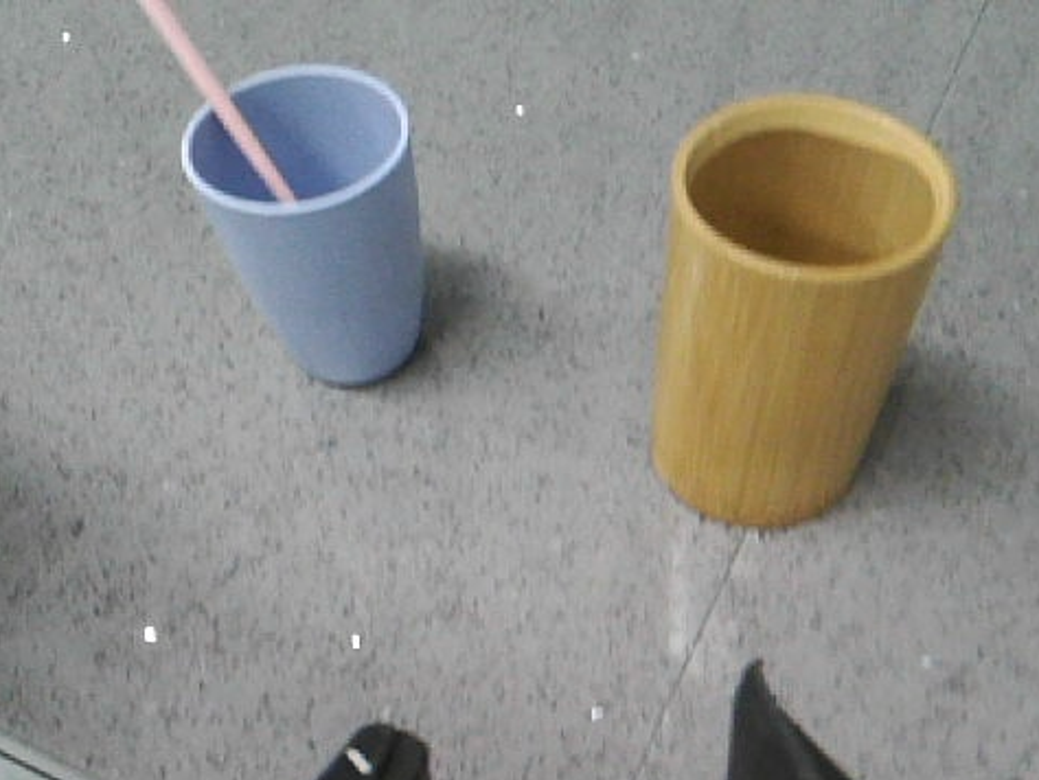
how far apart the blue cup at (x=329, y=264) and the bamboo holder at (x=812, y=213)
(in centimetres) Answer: 16.5 cm
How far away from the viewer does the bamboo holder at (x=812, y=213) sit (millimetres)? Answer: 361 mm
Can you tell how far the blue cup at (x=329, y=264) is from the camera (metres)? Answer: 0.374 m
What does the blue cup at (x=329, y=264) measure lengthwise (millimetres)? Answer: 117 mm
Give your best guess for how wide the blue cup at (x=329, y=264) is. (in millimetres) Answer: 70 mm
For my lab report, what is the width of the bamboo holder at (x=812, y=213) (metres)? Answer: 0.076 m
